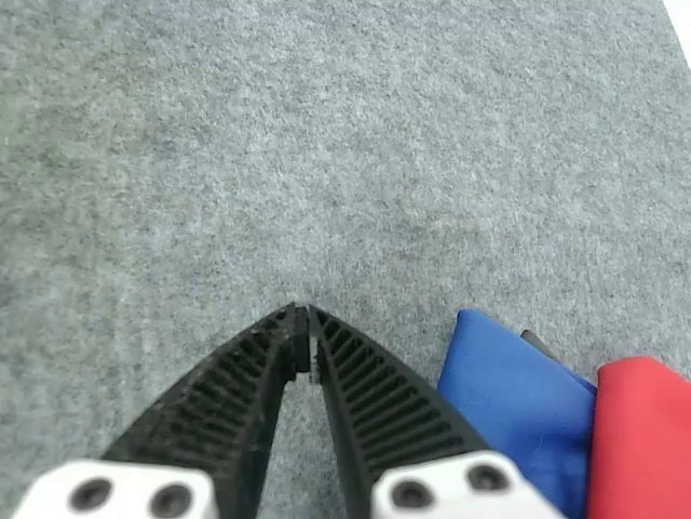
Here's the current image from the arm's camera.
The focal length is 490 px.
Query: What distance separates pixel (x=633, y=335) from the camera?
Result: 23.2 centimeters.
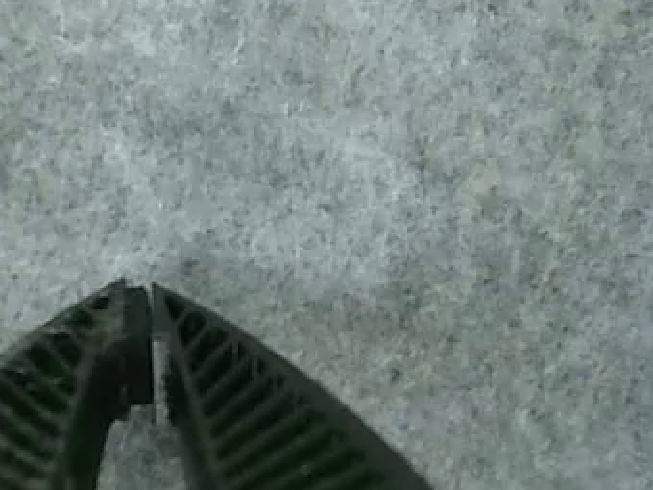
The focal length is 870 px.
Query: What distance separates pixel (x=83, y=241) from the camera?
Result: 14.3 centimeters.
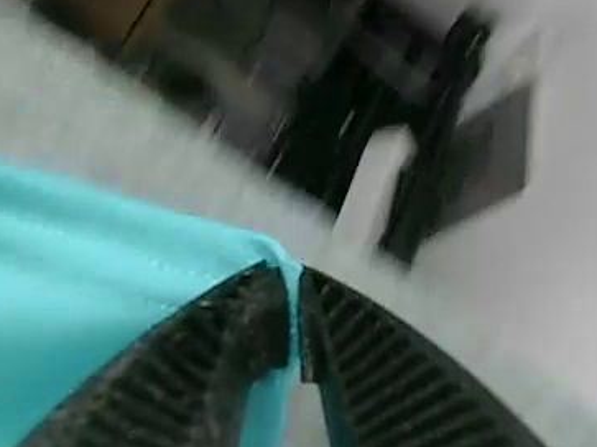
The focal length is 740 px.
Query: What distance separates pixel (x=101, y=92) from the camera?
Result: 36.4 centimeters.
